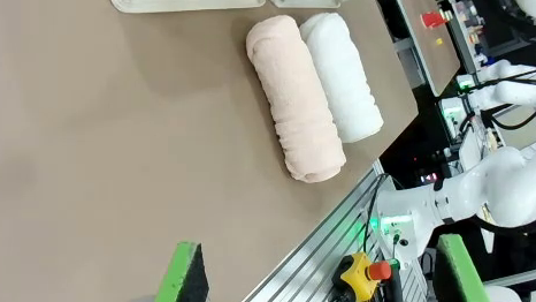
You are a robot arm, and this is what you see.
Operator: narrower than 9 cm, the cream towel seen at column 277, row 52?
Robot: Yes.
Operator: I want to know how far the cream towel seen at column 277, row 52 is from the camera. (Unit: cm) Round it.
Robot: About 51 cm.
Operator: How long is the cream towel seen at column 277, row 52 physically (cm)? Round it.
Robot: About 21 cm.
